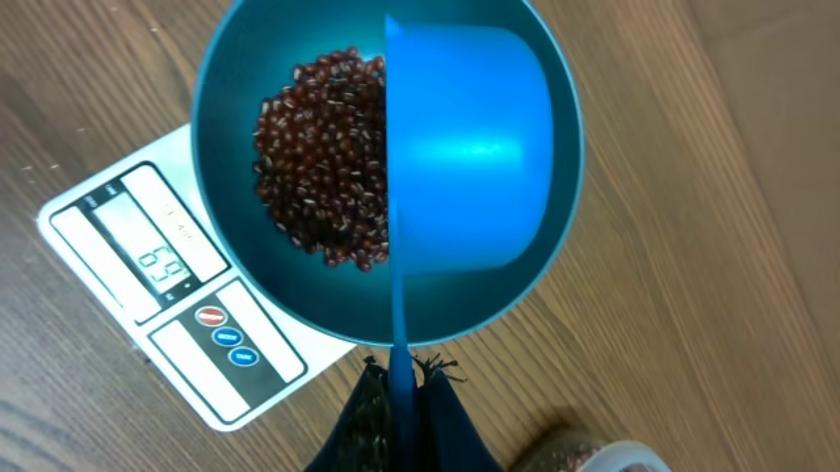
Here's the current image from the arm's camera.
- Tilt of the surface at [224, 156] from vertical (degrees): 15
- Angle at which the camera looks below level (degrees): 69
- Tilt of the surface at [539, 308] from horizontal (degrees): 0
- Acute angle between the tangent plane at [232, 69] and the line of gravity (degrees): 12
